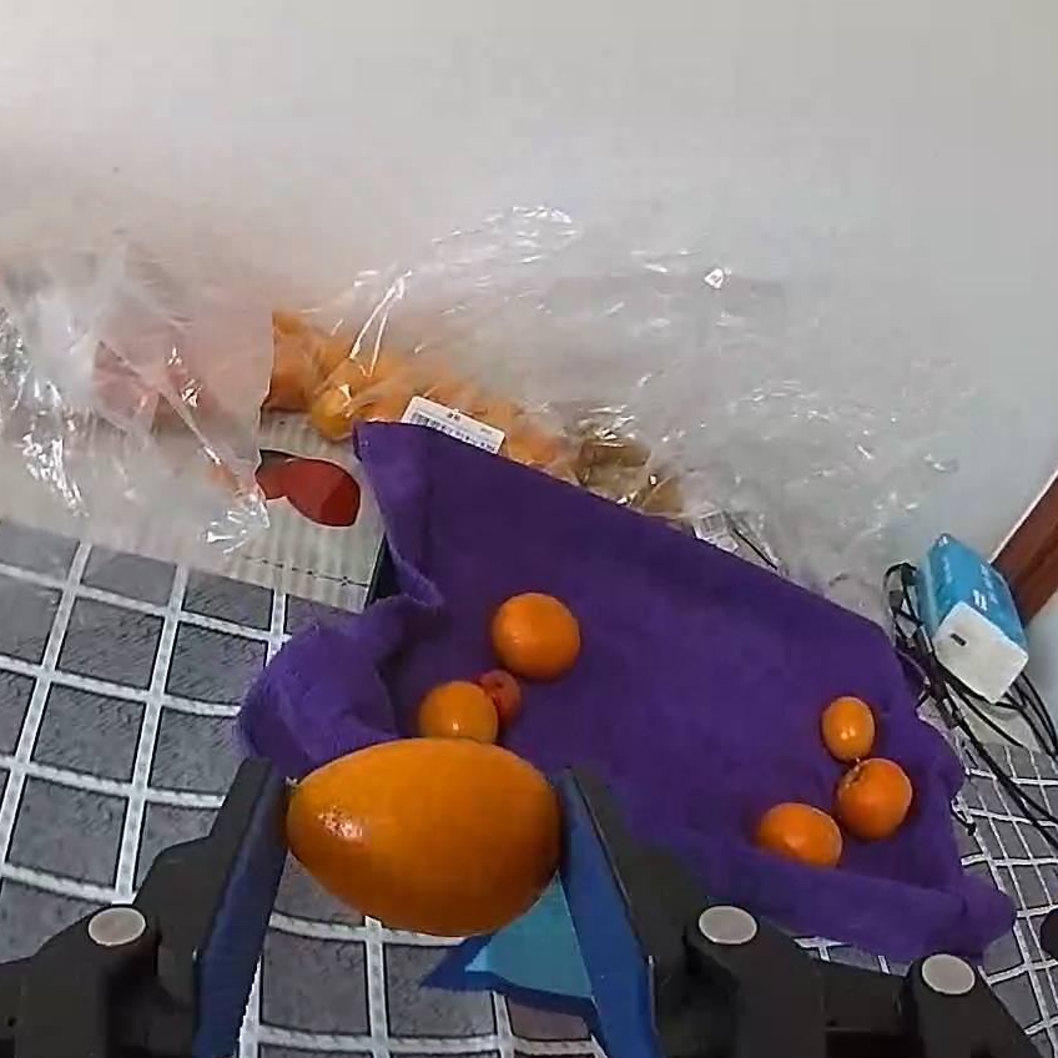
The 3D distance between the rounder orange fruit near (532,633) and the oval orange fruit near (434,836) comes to 23.2 centimetres.
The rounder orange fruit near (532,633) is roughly 3.9 centimetres across.
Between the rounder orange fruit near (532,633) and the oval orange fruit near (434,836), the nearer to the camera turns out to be the oval orange fruit.
